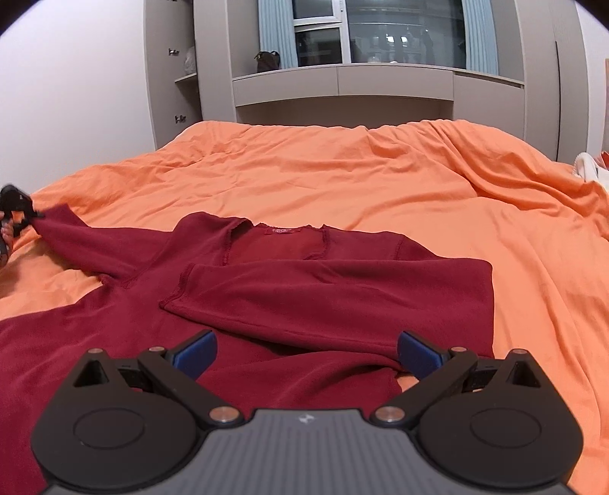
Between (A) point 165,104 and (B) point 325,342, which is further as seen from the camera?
(A) point 165,104

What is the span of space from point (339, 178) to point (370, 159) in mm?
118

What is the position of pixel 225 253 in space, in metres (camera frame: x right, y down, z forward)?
(-0.115, -0.016, 0.387)

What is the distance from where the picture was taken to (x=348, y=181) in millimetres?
651

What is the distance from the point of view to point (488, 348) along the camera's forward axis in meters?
0.188

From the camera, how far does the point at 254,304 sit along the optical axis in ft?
0.896

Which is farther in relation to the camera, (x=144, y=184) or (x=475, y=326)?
(x=144, y=184)

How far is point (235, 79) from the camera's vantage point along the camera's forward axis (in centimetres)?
155.1

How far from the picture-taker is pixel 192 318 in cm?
27.1

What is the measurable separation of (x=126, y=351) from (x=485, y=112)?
183.3 centimetres

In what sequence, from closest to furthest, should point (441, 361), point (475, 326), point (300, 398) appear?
point (441, 361) → point (300, 398) → point (475, 326)

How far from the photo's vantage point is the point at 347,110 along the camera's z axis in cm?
162.7

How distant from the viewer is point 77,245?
36.8cm

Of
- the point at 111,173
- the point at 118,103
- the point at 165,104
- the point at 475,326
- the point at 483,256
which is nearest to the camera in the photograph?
the point at 475,326

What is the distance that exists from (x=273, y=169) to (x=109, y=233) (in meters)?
0.520

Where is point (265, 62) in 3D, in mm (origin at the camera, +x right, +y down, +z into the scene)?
(-296, -1433, 1615)

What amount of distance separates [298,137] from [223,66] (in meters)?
1.187

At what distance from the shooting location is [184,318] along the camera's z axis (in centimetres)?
27.8

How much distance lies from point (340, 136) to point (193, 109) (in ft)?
5.841

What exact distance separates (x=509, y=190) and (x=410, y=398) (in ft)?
2.276

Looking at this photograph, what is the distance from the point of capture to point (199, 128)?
110.2cm

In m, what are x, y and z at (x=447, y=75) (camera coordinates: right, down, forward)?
(0.791, -1.071, 1.187)

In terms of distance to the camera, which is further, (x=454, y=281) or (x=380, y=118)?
(x=380, y=118)
